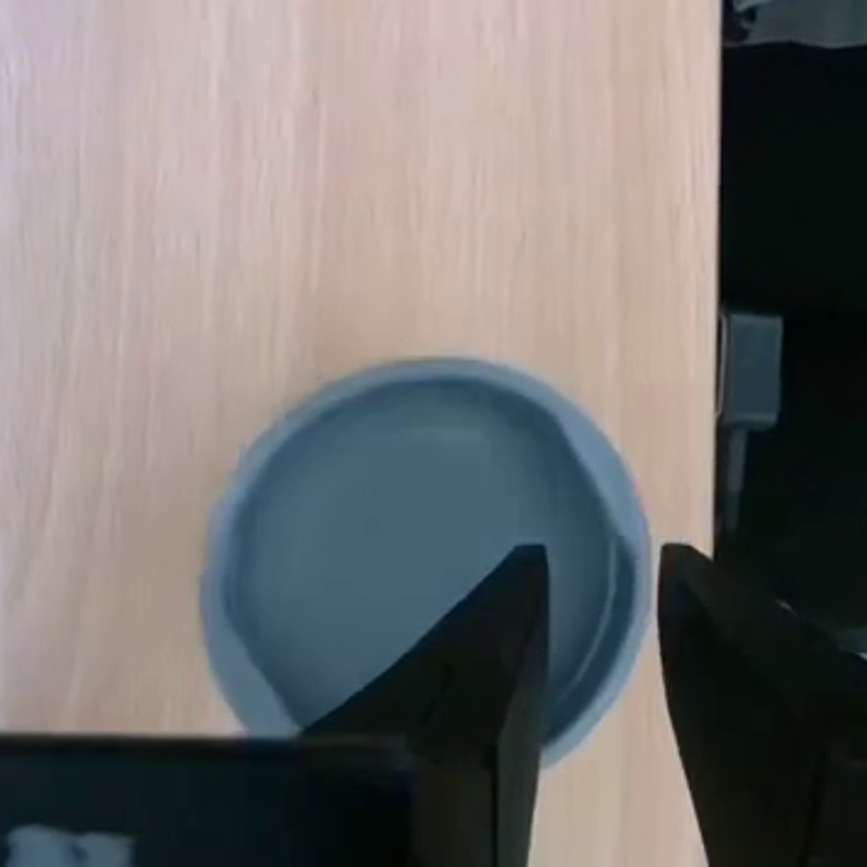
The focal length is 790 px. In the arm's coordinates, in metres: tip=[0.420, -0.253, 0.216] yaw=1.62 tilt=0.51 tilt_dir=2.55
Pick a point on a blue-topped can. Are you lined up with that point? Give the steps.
Blue-topped can: pixel (398, 529)
Spot straight below the gripper: (558, 562)
Offset right in the image ≈ -0.024 m
Offset up in the image ≈ 0.005 m
Image right, in the arm's axes = (cos(yaw), sin(yaw)) = (cos(1.62), sin(1.62)) = (-0.049, 0.999)
Image up, in the arm's axes = (-sin(yaw), cos(yaw)) = (-0.999, -0.049)
Move = offset right × image right + offset up × image up = -0.024 × (-0.049, 0.999) + 0.005 × (-0.999, -0.049) = (-0.004, -0.024) m
Target = tip + move = (0.420, -0.253) + (-0.004, -0.024) = (0.416, -0.277) m
Length of the move = √((-0.004)² + (-0.024)²) = 0.024 m
Lined up (within 0.02 m)? 0.024 ≥ 0.02, so no
